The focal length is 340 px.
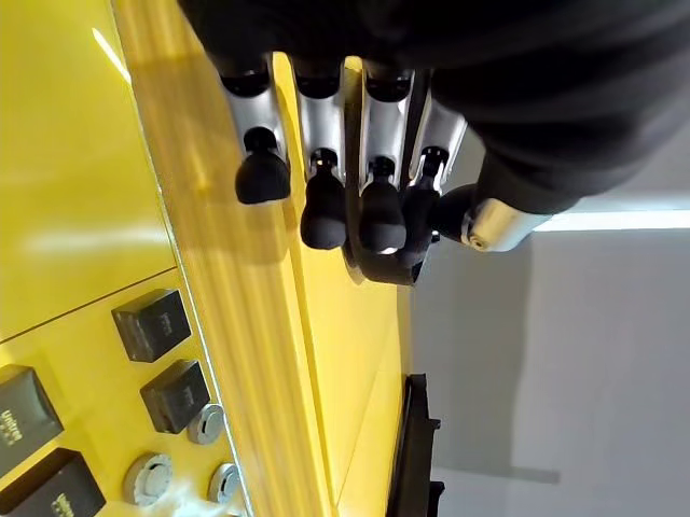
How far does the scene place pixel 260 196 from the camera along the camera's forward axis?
4.21 inches

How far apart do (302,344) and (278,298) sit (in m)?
0.029

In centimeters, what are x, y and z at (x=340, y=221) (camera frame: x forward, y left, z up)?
(10.9, 0.4, 1.8)

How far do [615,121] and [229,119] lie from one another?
5.85 inches

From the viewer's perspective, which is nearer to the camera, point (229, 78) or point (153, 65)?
point (229, 78)

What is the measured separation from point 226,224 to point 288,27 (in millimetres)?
125

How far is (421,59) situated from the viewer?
56 millimetres

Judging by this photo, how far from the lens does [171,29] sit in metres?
0.152

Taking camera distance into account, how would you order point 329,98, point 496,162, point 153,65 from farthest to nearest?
point 153,65 → point 329,98 → point 496,162

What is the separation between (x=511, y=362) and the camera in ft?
2.513

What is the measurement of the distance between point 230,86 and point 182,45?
0.301 ft

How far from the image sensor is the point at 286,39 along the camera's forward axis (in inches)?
2.60

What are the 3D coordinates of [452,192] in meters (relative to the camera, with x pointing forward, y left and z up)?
(0.114, -0.033, 0.029)

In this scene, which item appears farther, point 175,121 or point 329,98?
point 175,121

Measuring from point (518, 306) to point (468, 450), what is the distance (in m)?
0.392

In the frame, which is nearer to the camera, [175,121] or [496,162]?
[496,162]

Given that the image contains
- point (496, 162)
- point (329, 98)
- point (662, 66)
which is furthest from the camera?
point (329, 98)

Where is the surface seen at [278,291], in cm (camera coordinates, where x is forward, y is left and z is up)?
(17.5, 3.9, -0.8)

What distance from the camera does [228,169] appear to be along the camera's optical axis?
16.4 cm

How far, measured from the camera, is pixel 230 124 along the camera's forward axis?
15.5cm

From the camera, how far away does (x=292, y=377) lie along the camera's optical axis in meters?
0.190

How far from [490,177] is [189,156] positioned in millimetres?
150

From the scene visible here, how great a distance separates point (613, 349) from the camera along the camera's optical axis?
28.04 inches
